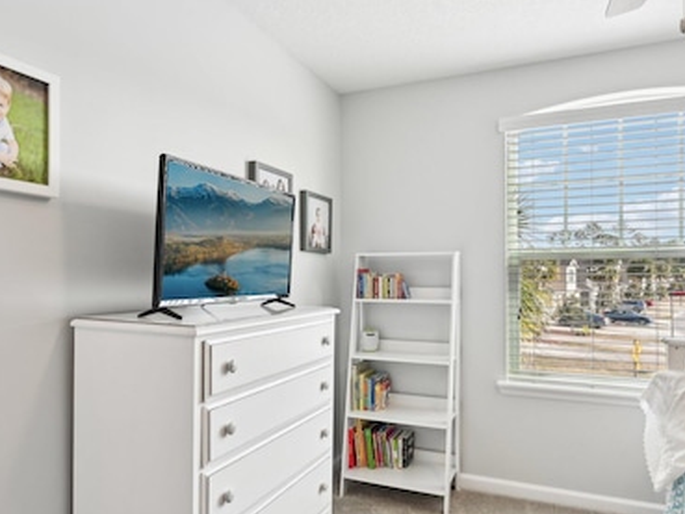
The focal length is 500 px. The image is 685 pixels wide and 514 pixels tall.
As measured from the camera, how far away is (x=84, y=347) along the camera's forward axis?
152cm

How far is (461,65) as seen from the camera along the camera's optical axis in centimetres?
304

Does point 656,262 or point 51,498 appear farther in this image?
point 656,262

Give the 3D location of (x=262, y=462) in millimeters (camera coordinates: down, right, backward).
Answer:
(675, -260, -1596)

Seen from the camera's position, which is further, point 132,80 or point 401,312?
point 401,312

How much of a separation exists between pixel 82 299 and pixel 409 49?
2.12m

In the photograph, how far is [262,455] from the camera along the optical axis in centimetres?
160

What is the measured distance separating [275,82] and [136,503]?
2.14 meters

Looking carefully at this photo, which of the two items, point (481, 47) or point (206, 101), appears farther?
point (481, 47)

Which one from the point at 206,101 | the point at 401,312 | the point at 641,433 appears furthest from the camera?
the point at 401,312

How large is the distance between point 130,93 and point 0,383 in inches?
41.4

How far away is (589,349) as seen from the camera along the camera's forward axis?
112 inches

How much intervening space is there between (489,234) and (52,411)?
2.44m

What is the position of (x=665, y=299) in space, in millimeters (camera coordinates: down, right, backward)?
(240, 1758, -2712)

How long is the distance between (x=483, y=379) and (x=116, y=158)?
2.34 m

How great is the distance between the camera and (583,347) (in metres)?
2.87

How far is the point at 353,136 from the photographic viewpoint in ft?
11.4

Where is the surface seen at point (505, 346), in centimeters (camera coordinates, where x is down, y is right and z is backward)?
(55, 99, -299)

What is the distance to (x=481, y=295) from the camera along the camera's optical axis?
10.1ft

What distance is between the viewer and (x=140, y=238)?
6.16ft

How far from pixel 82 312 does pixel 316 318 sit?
2.64 ft

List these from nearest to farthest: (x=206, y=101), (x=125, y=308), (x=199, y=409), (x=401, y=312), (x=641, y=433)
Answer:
(x=199, y=409) < (x=125, y=308) < (x=206, y=101) < (x=641, y=433) < (x=401, y=312)

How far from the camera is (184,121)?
6.86 feet
